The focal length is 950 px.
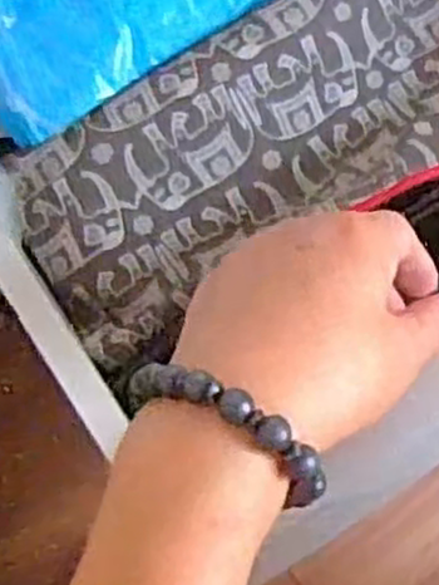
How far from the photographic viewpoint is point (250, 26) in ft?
1.493

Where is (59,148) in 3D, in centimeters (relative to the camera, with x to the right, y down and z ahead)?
(-7.5, -6.8, 45.2)

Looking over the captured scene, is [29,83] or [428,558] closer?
[29,83]

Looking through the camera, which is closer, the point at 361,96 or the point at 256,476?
the point at 256,476

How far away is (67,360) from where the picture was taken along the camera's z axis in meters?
0.432

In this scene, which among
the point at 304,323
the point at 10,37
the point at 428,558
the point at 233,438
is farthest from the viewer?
the point at 428,558

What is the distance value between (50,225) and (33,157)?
0.109 ft

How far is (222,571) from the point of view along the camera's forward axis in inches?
10.39

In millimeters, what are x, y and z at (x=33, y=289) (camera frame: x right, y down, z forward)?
(-83, -2, 439)

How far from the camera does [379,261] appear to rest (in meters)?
0.314

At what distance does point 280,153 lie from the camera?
18.38 inches

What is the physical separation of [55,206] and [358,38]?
17.1 centimetres

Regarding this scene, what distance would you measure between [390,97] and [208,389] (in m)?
0.263

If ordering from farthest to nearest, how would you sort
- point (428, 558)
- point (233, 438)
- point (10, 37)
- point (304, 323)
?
point (428, 558) > point (10, 37) > point (304, 323) > point (233, 438)

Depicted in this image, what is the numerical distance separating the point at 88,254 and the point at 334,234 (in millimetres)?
177

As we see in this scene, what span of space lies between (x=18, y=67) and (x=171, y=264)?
4.64 inches

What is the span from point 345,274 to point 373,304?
13mm

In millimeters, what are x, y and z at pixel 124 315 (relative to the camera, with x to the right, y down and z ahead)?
(-43, 10, 444)

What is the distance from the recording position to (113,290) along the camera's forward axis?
44.8 centimetres

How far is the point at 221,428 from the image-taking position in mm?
265

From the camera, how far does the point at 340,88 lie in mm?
472

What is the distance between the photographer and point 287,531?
1.729ft

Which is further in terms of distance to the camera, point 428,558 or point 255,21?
point 428,558
